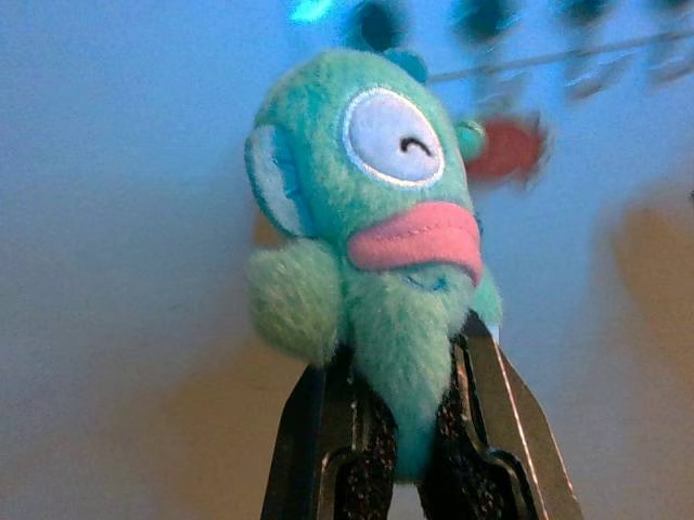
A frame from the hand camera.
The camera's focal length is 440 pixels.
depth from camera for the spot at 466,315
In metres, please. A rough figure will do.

About 0.08 metres.

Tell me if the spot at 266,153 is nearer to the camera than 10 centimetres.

yep

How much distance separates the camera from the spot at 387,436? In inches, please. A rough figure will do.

Somewhere near 3 inches.

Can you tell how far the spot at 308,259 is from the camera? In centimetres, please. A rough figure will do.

Looks like 8 centimetres.

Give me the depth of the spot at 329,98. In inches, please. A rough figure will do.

Maybe 3 inches.

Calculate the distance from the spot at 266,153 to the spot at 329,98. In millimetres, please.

17 millimetres or so.

